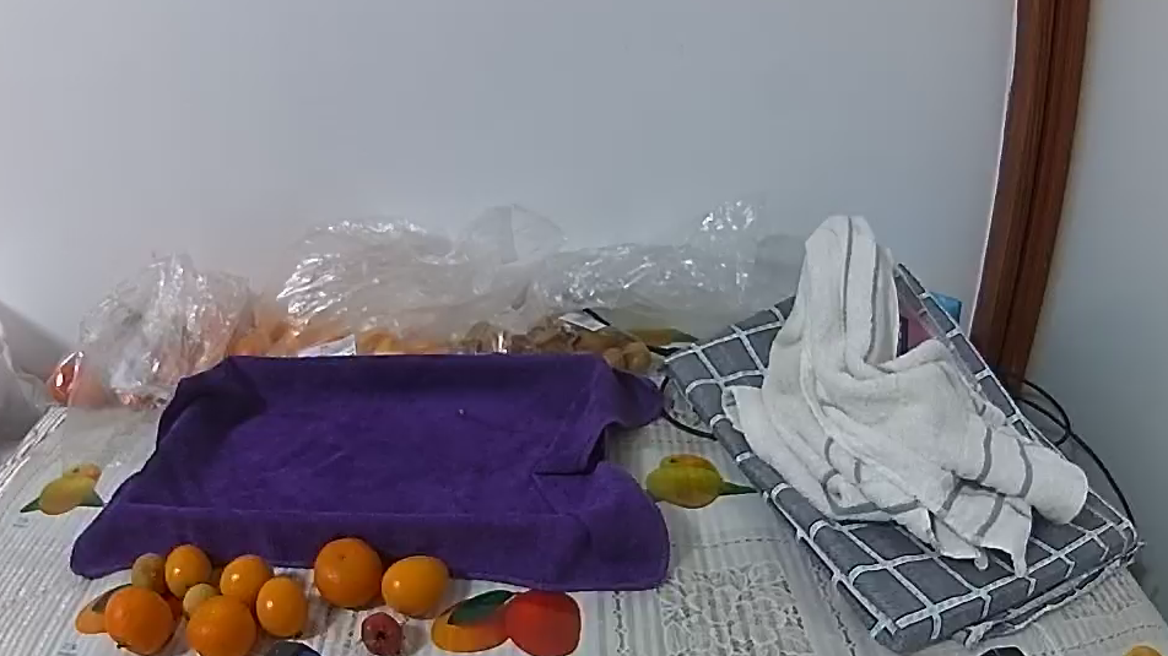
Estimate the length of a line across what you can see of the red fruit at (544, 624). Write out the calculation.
Actual size ≈ 4.2 cm
Edges: (504, 624), (580, 624)
Size in pixels = 580 - 504 = 76 px
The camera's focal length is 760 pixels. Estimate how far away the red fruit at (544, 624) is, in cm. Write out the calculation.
Depth = focal length × actual size / size in pixels = 760 × 4.2 / 76 = 42.0 cm
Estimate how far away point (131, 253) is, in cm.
64.5
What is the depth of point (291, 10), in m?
0.543
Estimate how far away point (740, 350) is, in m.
0.592
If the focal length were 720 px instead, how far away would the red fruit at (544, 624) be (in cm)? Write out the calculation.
Depth = focal length × actual size / size in pixels = 720 × 4.2 / 76 = 39.8 cm
